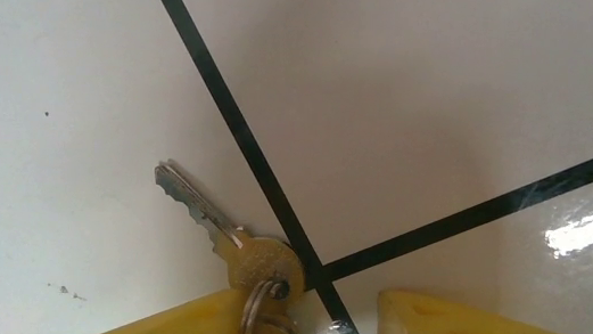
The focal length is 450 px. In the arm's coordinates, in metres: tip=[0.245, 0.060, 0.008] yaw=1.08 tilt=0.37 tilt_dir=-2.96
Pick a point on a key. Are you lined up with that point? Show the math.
Key: pixel (220, 225)
Spot straight below the gripper: (313, 310)
Error right in the image ≈ -0.020 m
Error up in the image ≈ 0.018 m
Image right, in the arm's axes = (cos(yaw), sin(yaw)) = (cos(1.08), sin(1.08)) = (0.471, 0.882)
Image up, in the arm's axes = (-sin(yaw), cos(yaw)) = (-0.882, 0.471)
Move = error right * image right + error up * image up = -0.020 * (0.471, 0.882) + 0.018 * (-0.882, 0.471) = (-0.025, -0.009) m
New position = tip + move = (0.245, 0.060) + (-0.025, -0.009) = (0.220, 0.051) m
Distance to move = sqrt((-0.025)^2 + (-0.009)^2) = 0.027 m
Lined up (within 0.02 m)? 0.027 >= 0.02, so no
